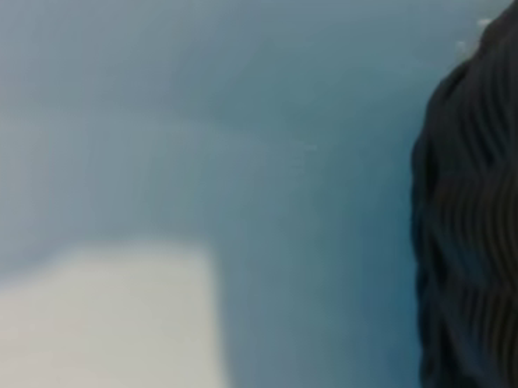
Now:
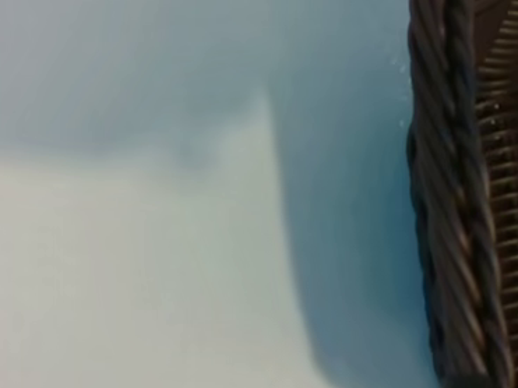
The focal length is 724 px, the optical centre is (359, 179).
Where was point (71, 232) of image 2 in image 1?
out of view
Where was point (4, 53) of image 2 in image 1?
out of view
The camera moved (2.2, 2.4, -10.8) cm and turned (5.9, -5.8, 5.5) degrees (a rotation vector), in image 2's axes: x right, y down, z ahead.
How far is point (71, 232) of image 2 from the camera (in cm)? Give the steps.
In image 1: out of view, so can't triangulate
Depth by eye ~ 19.9 cm
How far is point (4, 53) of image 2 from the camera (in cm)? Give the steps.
In image 1: out of view, so can't triangulate
Depth by eye ~ 19.8 cm
